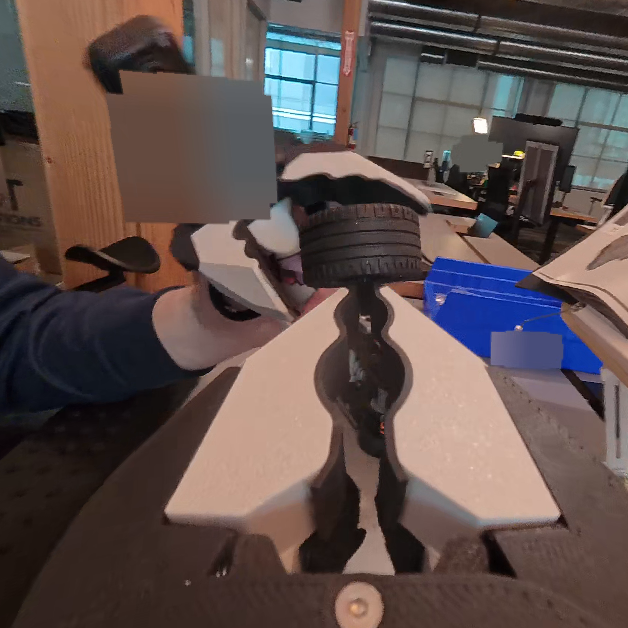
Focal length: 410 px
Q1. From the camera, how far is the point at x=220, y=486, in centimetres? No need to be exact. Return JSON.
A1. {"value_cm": 7}

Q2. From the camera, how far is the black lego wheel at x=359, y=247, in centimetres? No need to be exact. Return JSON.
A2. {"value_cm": 13}

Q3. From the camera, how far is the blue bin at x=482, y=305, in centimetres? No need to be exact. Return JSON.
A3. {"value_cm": 57}

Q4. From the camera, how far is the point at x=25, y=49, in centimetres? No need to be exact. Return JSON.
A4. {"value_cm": 69}

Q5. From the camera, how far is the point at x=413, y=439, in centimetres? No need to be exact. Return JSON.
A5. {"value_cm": 7}

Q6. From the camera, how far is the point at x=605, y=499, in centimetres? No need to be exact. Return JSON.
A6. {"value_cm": 6}

